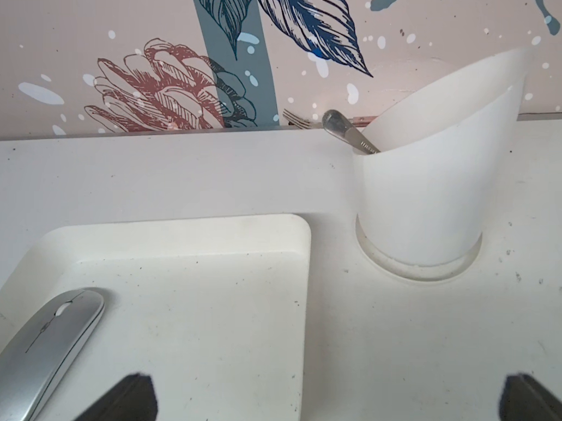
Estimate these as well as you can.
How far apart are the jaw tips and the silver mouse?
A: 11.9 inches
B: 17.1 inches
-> A: 11.9 inches
